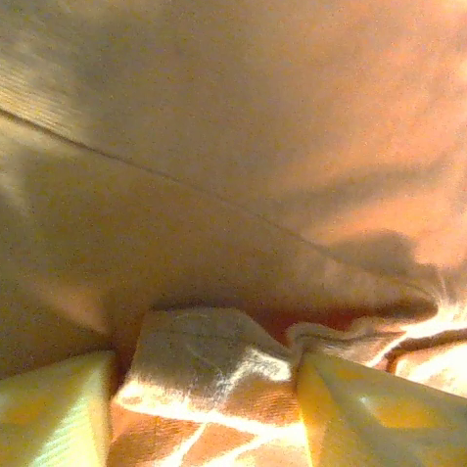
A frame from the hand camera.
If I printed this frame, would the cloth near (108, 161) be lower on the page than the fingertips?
No.
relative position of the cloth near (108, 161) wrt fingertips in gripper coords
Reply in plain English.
Shift 21 mm to the left, 49 mm up and 11 mm forward.
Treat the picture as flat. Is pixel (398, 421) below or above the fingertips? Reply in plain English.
Pixel (398, 421) appears below the fingertips in the picture.
